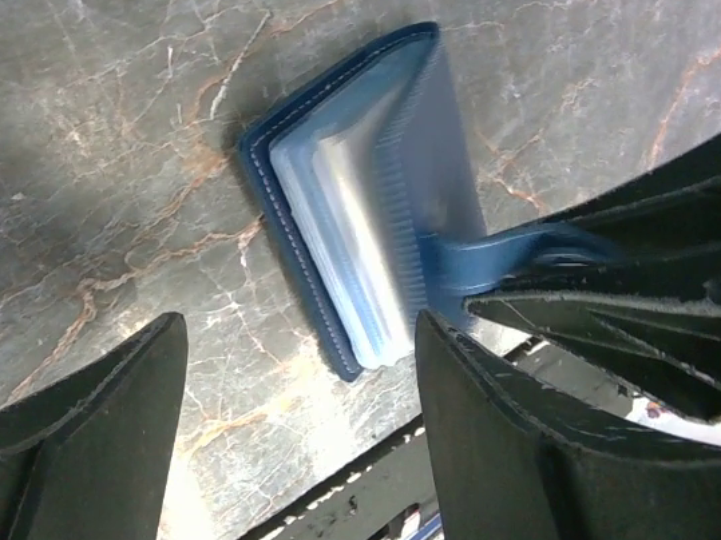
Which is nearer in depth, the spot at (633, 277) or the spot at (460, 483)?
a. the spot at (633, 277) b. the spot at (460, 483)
b
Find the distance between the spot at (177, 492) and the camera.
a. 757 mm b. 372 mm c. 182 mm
c
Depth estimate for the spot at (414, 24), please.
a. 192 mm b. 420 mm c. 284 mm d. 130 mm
a
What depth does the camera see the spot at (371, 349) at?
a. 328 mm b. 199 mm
b
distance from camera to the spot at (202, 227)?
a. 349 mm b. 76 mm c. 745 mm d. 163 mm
d
